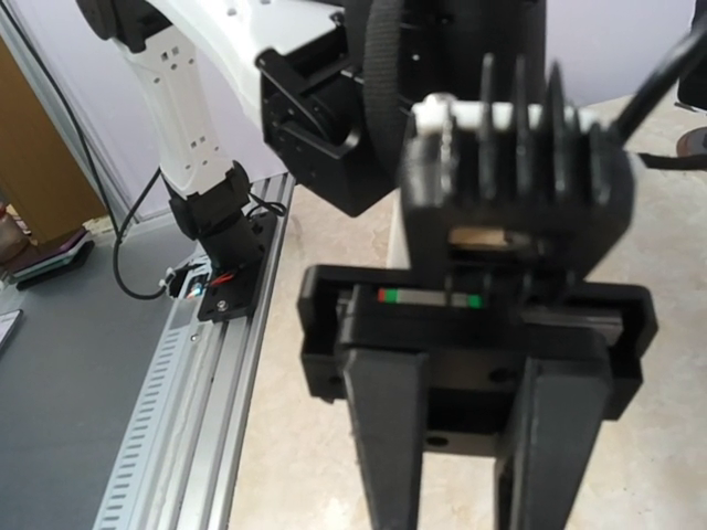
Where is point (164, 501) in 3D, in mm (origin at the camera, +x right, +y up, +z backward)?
(-155, -199, -441)

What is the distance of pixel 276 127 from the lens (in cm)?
25.4

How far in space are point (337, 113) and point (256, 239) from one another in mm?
462

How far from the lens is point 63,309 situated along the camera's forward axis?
0.759 metres

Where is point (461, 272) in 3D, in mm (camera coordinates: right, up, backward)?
(22, -1, -106)

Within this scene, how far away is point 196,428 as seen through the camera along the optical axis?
1.631 ft

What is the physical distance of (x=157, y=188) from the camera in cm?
87.6

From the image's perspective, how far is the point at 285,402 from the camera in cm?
49.0

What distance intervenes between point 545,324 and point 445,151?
0.085m

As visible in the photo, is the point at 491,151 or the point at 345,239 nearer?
the point at 491,151

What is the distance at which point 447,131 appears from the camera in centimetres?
7.6

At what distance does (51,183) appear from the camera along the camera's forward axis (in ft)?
5.130

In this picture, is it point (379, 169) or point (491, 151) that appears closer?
point (491, 151)

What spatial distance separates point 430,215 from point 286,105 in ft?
0.595

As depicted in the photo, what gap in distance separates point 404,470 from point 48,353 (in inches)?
27.17

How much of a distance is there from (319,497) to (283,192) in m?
0.501

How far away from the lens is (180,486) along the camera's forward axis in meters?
0.449

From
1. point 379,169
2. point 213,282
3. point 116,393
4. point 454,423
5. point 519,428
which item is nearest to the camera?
point 519,428

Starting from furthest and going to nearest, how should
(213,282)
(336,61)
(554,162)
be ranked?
(213,282), (336,61), (554,162)

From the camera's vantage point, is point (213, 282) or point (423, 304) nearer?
point (423, 304)

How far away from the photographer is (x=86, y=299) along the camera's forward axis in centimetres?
75.8

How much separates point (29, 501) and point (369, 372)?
51.3 cm

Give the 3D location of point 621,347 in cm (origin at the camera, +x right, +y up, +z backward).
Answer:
(7.9, -2.4, -15.3)
